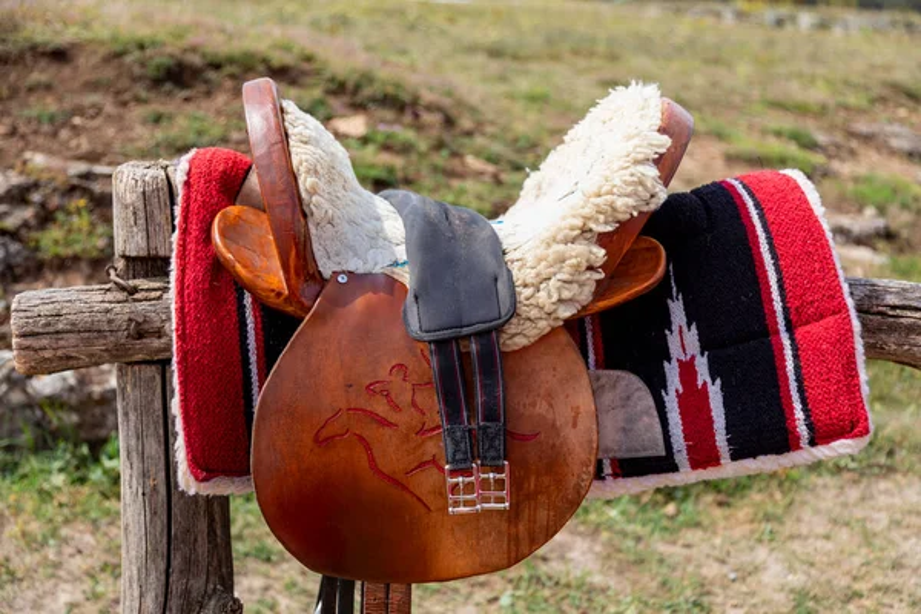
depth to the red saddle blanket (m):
1.5
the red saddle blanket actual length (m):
0.8
